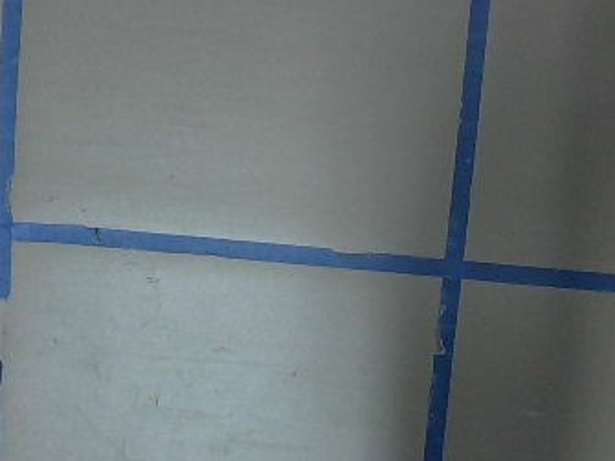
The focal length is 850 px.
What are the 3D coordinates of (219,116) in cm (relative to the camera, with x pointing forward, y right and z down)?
(44.7, -4.6, -6.0)

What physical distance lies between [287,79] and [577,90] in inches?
5.93

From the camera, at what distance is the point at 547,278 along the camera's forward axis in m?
0.447

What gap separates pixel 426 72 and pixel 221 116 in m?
0.110

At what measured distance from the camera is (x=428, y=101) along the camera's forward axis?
44.0cm

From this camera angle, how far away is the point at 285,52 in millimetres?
441

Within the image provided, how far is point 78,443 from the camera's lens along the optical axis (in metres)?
0.472

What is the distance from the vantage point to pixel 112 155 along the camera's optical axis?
45.3 cm

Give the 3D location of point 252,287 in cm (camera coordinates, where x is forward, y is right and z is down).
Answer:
(45.7, -2.9, 3.0)

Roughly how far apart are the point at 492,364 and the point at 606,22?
0.617ft

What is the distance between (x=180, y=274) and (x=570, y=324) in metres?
0.209

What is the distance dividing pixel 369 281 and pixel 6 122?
0.211m

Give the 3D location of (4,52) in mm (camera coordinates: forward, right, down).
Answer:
(451, -160, -94)

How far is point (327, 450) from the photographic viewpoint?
18.28 inches

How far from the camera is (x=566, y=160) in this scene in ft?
1.441

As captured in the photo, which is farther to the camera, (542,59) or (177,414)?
(177,414)

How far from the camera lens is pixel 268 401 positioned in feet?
1.520

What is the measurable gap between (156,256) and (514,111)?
20.4 centimetres

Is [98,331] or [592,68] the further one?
[98,331]

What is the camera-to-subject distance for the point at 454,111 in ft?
1.442
